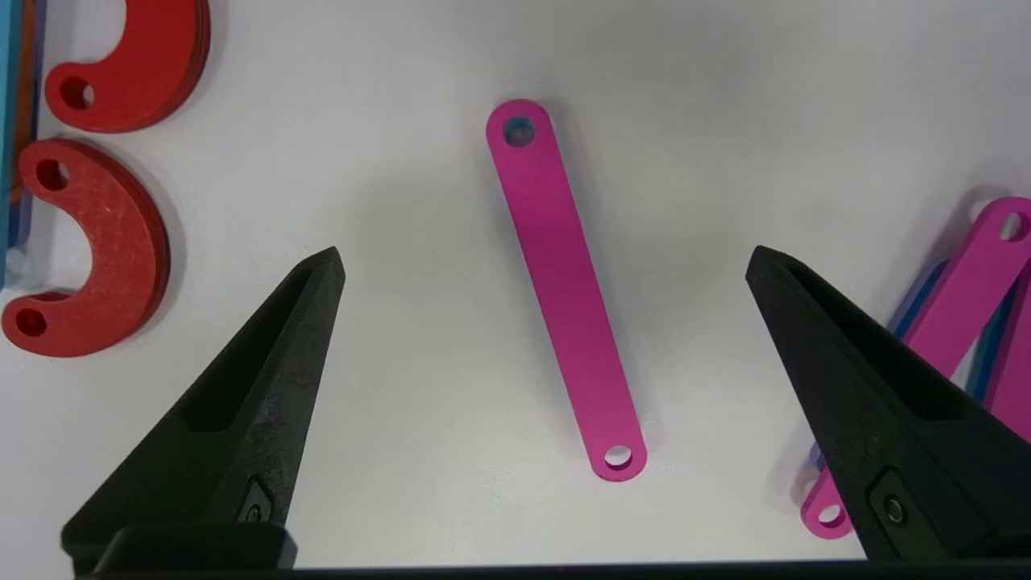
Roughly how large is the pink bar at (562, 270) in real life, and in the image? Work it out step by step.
True size ~ 13.0 cm
Edges: (509, 101), (628, 479)
Size in pixels = sqrt((628 - 509)**2 + (479 - 101)**2) = 396 px
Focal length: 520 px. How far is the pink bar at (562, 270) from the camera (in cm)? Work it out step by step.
Distance from the camera = focal length * true size / size in pixels = 520 * 13.0 / 396 = 17.1 cm
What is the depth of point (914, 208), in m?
0.172
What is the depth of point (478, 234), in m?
0.173
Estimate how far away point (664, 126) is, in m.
0.166
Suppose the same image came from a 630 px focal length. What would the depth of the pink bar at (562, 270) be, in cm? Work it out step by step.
Distance from the camera = focal length * true size / size in pixels = 630 * 13.0 / 396 = 20.7 cm
